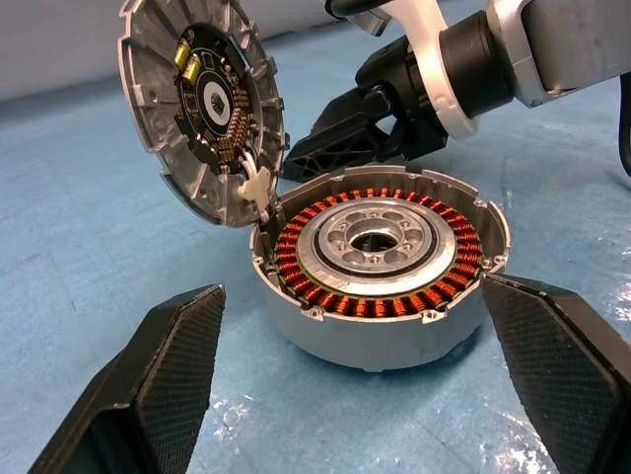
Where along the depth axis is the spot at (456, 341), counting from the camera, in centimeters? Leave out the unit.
12.9
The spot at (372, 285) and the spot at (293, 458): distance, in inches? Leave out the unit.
2.4
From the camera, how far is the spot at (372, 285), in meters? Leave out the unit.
0.135
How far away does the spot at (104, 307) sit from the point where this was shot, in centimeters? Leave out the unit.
18.1
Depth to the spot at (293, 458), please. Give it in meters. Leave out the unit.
0.121
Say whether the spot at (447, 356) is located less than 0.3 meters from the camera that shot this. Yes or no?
yes
